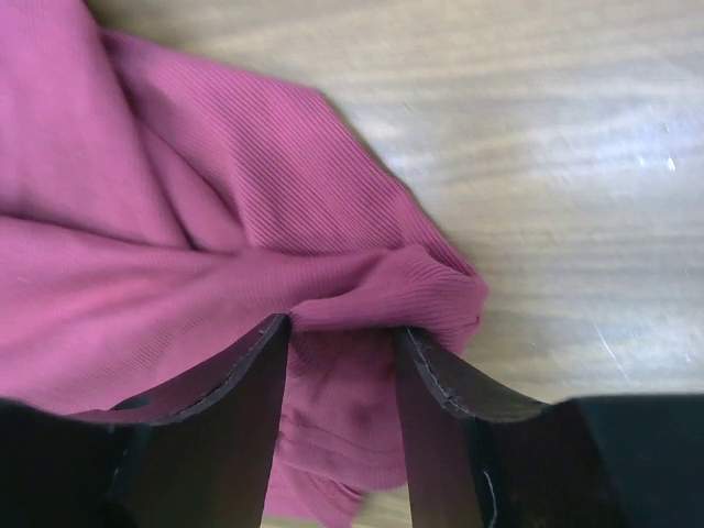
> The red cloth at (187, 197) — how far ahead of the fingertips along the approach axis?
Around 4.3cm to go.
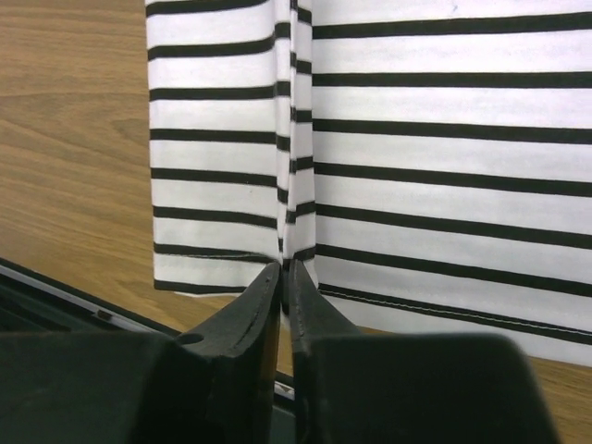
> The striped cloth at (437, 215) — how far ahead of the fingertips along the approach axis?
Around 2.5cm to go.
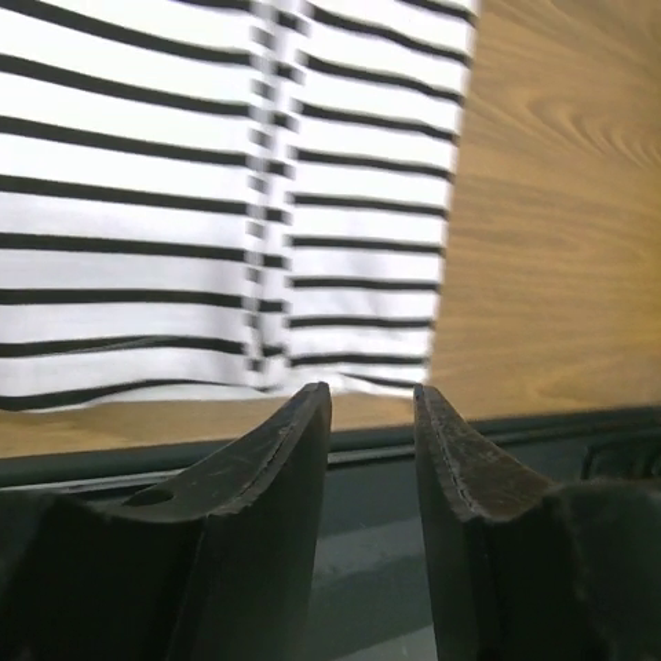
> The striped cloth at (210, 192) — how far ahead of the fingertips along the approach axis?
Around 9.7cm to go.
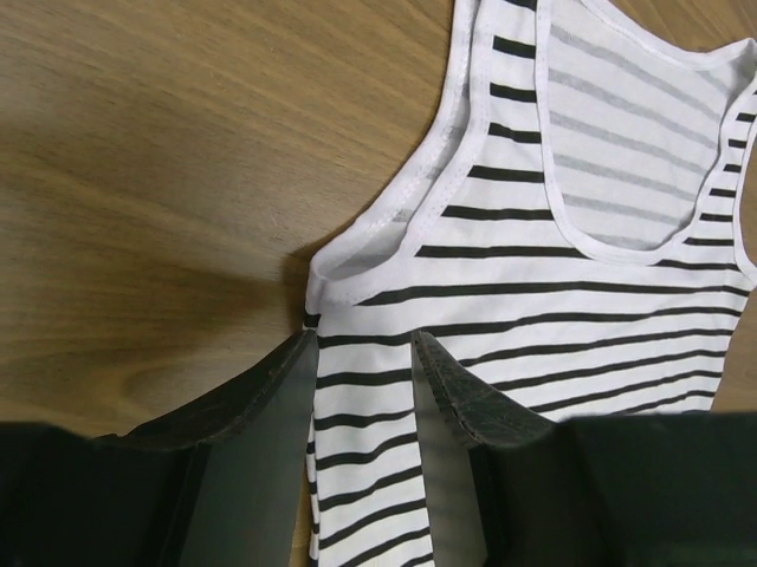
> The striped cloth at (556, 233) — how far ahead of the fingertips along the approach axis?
Around 9.3cm to go.
